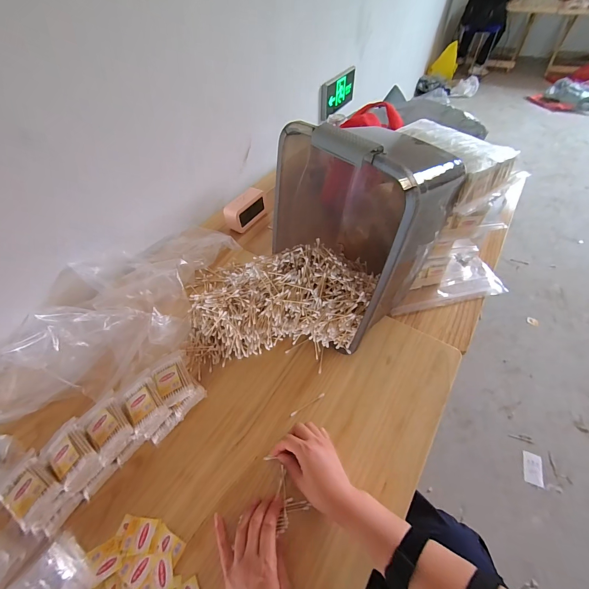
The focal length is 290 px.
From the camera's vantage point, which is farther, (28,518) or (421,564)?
(28,518)

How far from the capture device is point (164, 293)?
0.652 metres

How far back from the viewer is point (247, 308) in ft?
1.831

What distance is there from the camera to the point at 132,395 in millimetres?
486

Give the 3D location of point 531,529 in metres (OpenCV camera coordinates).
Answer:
(0.655, 0.647, 0.805)

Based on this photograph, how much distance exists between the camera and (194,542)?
0.422 m

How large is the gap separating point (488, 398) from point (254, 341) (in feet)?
3.060

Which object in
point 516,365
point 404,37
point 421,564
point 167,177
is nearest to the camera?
point 421,564

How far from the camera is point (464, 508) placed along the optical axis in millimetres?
843

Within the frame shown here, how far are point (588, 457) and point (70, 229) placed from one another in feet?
5.139

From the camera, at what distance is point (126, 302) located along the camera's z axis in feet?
2.125

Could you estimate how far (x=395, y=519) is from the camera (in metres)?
0.364

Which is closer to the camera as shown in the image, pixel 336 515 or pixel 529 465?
pixel 336 515

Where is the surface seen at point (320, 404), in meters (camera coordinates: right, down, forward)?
(0.047, 0.199, 0.529)

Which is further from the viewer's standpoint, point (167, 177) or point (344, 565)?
point (167, 177)

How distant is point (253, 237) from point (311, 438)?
1.869 ft

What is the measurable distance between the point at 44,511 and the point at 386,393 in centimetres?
54.6

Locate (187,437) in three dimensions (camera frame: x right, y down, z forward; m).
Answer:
(-0.187, 0.250, 0.508)

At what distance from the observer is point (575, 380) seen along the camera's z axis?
105.9cm

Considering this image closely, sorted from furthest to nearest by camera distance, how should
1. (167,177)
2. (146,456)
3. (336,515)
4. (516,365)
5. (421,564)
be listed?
(516,365) > (167,177) > (146,456) > (336,515) > (421,564)

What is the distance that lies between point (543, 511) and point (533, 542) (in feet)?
0.312

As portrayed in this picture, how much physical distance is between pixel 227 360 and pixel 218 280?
0.727ft

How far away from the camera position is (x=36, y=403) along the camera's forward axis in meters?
0.542
